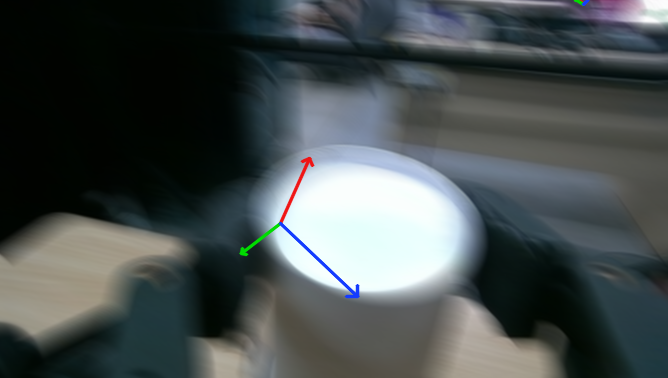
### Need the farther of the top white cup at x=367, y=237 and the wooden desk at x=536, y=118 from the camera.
The wooden desk.

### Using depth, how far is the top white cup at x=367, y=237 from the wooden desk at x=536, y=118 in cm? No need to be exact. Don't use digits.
One hundred forty-three centimetres.

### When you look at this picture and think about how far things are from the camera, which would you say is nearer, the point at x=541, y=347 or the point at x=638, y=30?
The point at x=541, y=347.

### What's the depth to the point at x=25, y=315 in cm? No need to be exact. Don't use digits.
Thirty-nine centimetres.

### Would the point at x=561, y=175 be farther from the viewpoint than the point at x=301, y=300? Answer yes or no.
Yes.

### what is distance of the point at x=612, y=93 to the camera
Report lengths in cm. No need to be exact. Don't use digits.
One hundred sixteen centimetres.

